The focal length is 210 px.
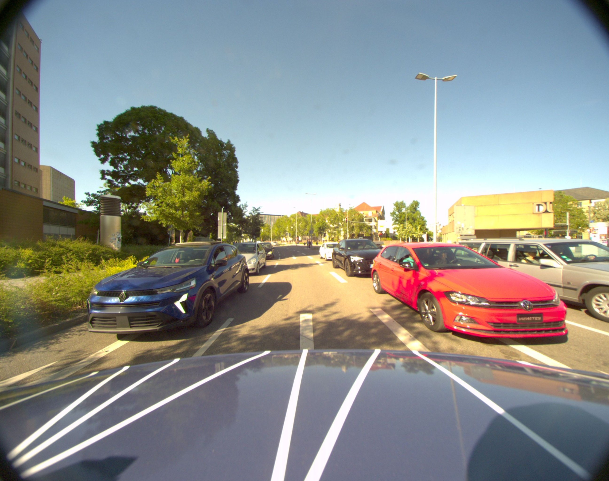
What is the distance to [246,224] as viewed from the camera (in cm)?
2120

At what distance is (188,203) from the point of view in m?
9.24

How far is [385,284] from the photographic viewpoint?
16.9ft

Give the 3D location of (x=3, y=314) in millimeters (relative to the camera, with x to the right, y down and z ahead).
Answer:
(-5223, 1237, 3697)

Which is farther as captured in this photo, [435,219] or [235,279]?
[435,219]

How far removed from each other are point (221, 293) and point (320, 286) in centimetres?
384

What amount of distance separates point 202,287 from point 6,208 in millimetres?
20999

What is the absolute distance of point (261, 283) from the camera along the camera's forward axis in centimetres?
882

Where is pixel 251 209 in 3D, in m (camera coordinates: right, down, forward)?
(-8.33, -5.14, 32.92)

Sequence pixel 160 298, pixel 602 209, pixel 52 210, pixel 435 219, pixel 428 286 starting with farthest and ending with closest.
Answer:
pixel 602 209, pixel 52 210, pixel 435 219, pixel 428 286, pixel 160 298

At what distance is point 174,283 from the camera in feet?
12.0

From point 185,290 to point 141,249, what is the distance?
20.6 metres

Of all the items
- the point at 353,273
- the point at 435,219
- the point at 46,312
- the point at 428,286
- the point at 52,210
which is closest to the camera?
the point at 428,286

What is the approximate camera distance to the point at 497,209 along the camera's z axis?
1126 inches

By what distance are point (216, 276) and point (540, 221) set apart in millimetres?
38449

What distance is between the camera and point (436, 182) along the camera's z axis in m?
13.9

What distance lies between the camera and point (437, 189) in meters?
13.9

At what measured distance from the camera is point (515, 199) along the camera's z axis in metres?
27.7

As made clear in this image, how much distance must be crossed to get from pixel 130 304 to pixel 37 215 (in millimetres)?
23595

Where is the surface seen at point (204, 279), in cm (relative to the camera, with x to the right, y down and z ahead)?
(-198, 71, 417)

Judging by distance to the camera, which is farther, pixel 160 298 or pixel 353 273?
pixel 353 273

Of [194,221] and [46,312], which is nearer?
[46,312]

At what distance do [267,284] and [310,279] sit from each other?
1.90 m
